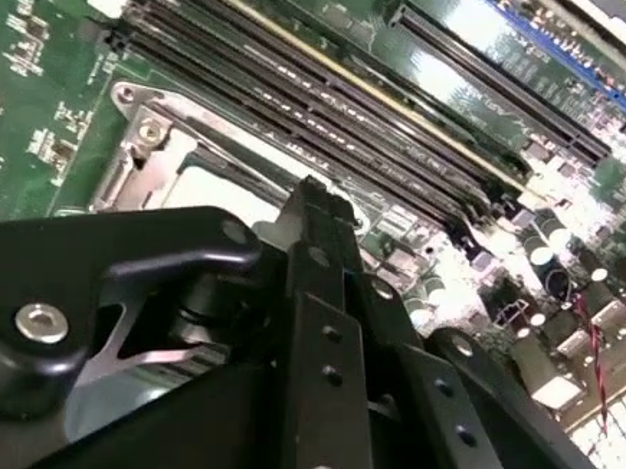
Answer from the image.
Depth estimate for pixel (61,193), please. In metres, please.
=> 0.203 m
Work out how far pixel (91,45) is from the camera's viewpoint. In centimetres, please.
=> 16.0 cm
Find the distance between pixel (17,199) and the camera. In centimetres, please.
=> 20.3 cm
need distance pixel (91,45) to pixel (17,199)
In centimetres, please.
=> 7.5 cm
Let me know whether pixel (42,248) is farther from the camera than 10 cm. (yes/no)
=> no
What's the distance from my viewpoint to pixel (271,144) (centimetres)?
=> 19.6 cm
